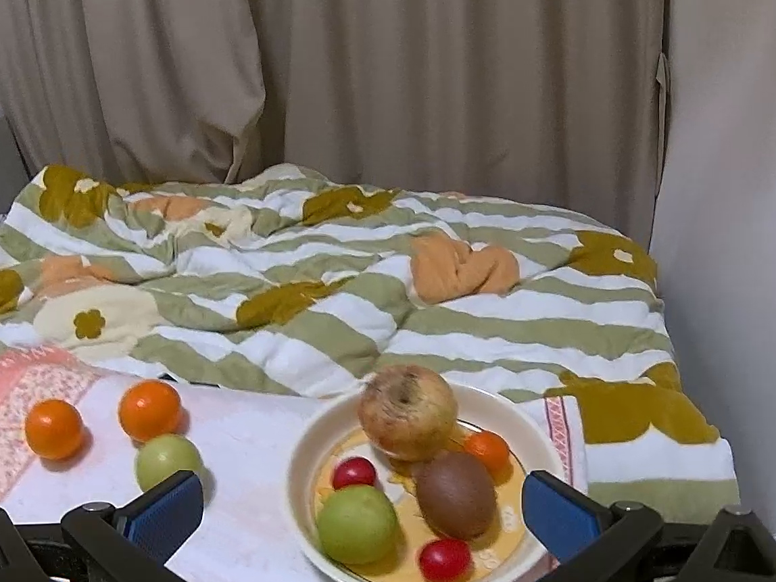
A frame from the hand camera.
If the small orange fruit at 488,449 and the green apple at 357,526 are sorted by x with reverse=False, which ends up last, the small orange fruit at 488,449 or the green apple at 357,526?

The small orange fruit

From the camera's view, the green apple at 357,526 is not on which side of the small orange fruit at 488,449: left or right?

Right

If the photo were flipped upside down, which of the green apple at 357,526 or the large blemished apple at 405,415 would end up nearer the bottom edge?

The large blemished apple

